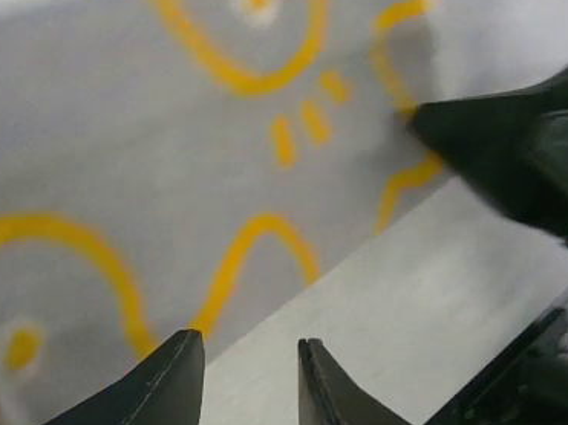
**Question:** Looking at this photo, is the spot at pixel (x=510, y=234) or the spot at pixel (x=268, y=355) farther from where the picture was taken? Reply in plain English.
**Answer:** Comparing the spot at pixel (x=510, y=234) with the spot at pixel (x=268, y=355), the object at greater depth is the spot at pixel (x=510, y=234).

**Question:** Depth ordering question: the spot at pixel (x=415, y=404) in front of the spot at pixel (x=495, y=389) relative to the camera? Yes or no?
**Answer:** Yes.

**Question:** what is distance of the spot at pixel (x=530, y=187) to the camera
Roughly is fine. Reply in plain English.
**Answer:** By my estimate, the spot at pixel (x=530, y=187) is 0.30 m from the camera.

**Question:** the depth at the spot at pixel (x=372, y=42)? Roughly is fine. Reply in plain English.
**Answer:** Along the camera's viewing axis, the spot at pixel (x=372, y=42) is 0.31 m out.

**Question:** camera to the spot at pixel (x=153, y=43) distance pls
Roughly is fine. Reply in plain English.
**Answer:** Seen from the camera, the spot at pixel (x=153, y=43) lies at a depth of 0.21 m.

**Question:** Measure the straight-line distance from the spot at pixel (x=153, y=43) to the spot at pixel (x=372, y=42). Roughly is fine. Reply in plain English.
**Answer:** The distance separating the spot at pixel (x=153, y=43) and the spot at pixel (x=372, y=42) is roughly 0.13 m.

